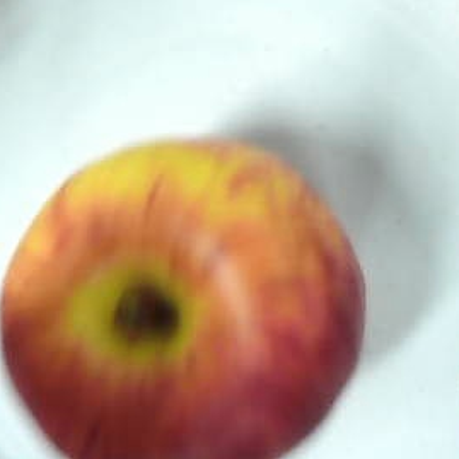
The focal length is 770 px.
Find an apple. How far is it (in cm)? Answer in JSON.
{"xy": [181, 309], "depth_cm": 13.2}
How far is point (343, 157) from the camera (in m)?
0.191
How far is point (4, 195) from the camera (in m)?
0.206
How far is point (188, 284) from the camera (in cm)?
13.0
